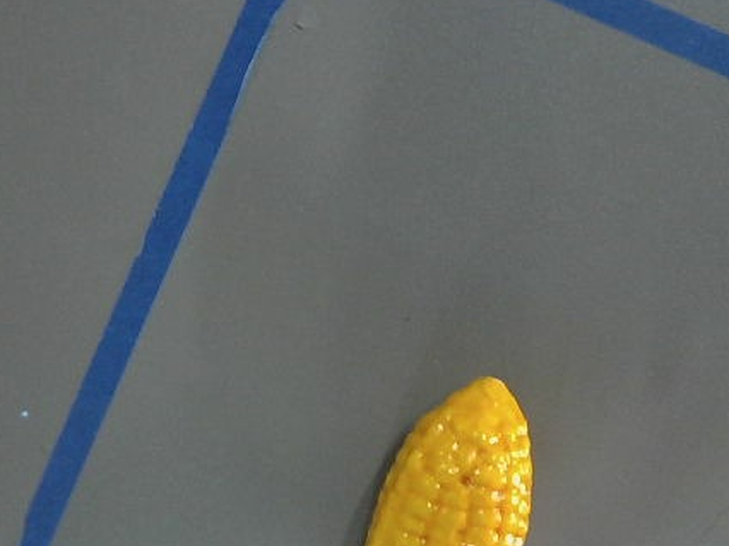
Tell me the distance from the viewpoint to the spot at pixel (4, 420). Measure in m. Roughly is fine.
0.24 meters.
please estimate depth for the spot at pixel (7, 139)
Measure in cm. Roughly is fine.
23 centimeters.
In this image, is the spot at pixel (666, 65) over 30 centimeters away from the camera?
No.
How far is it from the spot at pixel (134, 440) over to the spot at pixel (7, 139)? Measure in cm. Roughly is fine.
9 centimeters.
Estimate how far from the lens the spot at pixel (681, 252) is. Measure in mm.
213 millimeters.
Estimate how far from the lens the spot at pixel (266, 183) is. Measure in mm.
223 millimeters.
